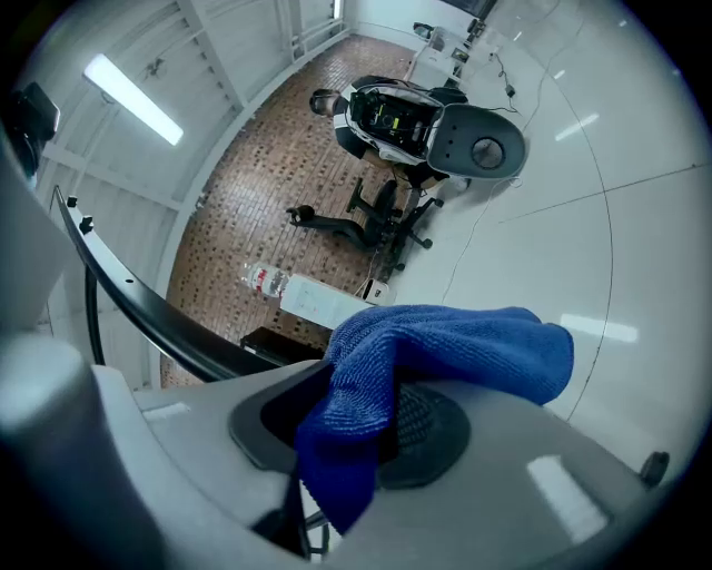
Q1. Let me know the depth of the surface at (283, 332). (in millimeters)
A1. around 1517 millimeters

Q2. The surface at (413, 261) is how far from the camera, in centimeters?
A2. around 118.0 centimeters

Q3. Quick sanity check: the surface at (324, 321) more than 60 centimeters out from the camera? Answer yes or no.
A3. yes

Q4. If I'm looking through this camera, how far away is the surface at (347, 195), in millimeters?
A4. around 1580 millimeters

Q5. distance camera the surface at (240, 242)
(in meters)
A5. around 1.485 meters

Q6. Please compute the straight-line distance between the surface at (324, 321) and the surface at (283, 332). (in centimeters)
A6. around 59.7 centimeters

